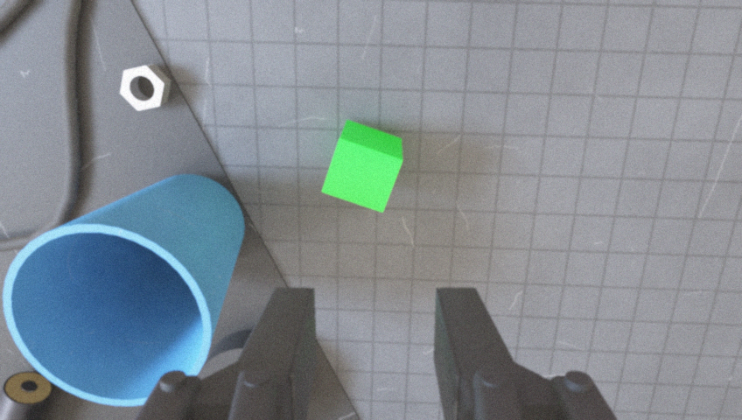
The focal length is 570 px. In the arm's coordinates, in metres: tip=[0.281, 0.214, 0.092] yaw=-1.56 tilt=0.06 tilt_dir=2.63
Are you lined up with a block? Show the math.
Block: pixel (364, 166)
Going straight down, the gripper lands at: (383, 186)
Error right in the picture ≈ -0.008 m
Error up in the picture ≈ 0.009 m
Picture right, in the arm's axes = (cos(yaw), sin(yaw)) = (cos(-1.56), sin(-1.56)) = (0.011, -1.000)
Picture up, in the arm's axes = (-sin(yaw), cos(yaw)) = (1.000, 0.011)
Move = error right × picture right + error up × picture up = -0.008 × (0.011, -1.000) + 0.009 × (1.000, 0.011) = (0.009, 0.008) m
Goal = tip + move = (0.281, 0.214) + (0.009, 0.008) = (0.290, 0.222) m
Length of the move = √(0.009² + 0.008²) = 0.012 m
Lined up (within 0.02 m)? 0.012 < 0.02, so yes
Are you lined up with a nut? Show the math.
Nut: pixel (136, 94)
Going straight down, the gripper lands at: (383, 186)
Error right in the picture ≈ -0.122 m
Error up in the picture ≈ 0.035 m
Picture right, in the arm's axes = (cos(yaw), sin(yaw)) = (cos(-1.56), sin(-1.56)) = (0.011, -1.000)
Picture up, in the arm's axes = (-sin(yaw), cos(yaw)) = (1.000, 0.011)
Move = error right × picture right + error up × picture up = -0.122 × (0.011, -1.000) + 0.035 × (1.000, 0.011) = (0.034, 0.122) m
Goal = tip + move = (0.281, 0.214) + (0.034, 0.122) = (0.315, 0.336) m
Length of the move = √(0.034² + 0.122²) = 0.127 m
Lined up (within 0.02 m)? 0.127 ≥ 0.02, so no
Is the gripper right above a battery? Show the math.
Battery: pixel (24, 396)
Going straight down, the gripper lands at: (383, 186)
Error right in the picture ≈ -0.206 m
Error up in the picture ≈ -0.136 m
Picture right, in the arm's axes = (cos(yaw), sin(yaw)) = (cos(-1.56), sin(-1.56)) = (0.011, -1.000)
Picture up, in the arm's axes = (-sin(yaw), cos(yaw)) = (1.000, 0.011)
Move = error right × picture right + error up × picture up = -0.206 × (0.011, -1.000) + (-0.136) × (1.000, 0.011) = (-0.138, 0.205) m
Goal = tip + move = (0.281, 0.214) + (-0.138, 0.205) = (0.143, 0.419) m
Length of the move = √((-0.138)² + 0.205²) = 0.247 m
Lined up (within 0.02 m)? 0.247 ≥ 0.02, so no
